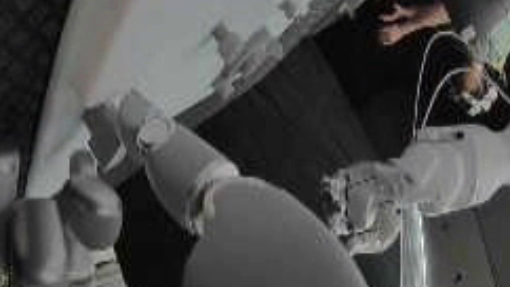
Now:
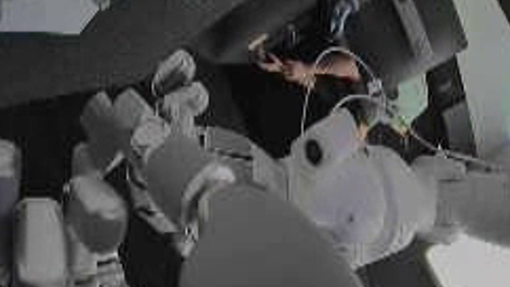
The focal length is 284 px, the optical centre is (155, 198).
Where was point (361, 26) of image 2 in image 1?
out of view
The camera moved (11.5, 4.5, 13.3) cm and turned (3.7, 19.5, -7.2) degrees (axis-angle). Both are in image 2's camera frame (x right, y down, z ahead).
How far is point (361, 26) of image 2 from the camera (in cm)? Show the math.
In image 1: out of view, so can't triangulate
Depth ~ 94.4 cm
